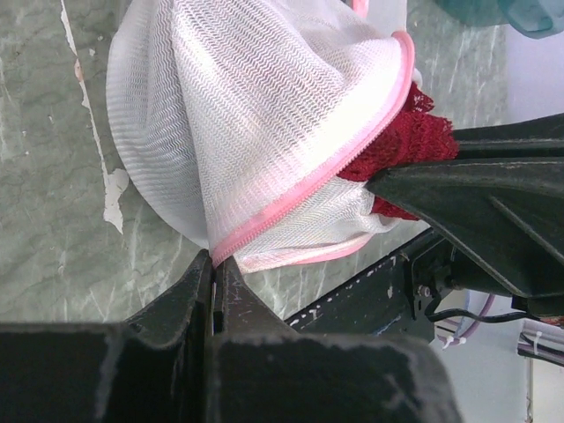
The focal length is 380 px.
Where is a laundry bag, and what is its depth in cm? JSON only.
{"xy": [269, 105], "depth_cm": 11.0}
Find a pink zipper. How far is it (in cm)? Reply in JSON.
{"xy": [303, 189], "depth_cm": 10.9}
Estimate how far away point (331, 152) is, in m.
0.107
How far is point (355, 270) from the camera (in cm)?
33.6
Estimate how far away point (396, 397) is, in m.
0.030
